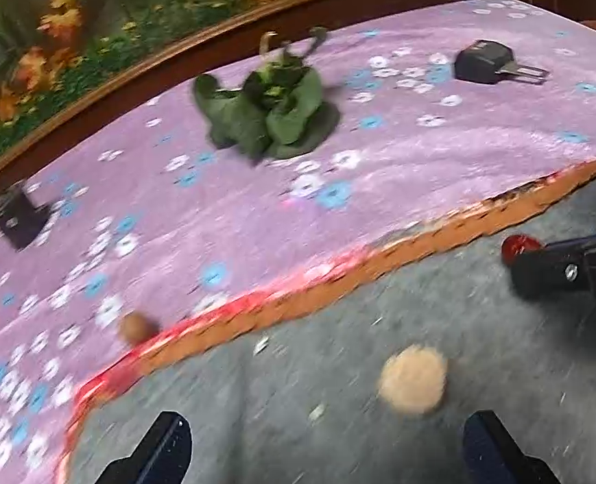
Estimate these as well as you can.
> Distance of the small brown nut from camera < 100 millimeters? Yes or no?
No
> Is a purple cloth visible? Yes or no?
Yes
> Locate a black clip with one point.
column 488, row 64
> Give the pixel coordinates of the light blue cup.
No light blue cup in this image
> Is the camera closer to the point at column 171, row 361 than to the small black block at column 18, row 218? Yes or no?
Yes
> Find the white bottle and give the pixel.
Not visible
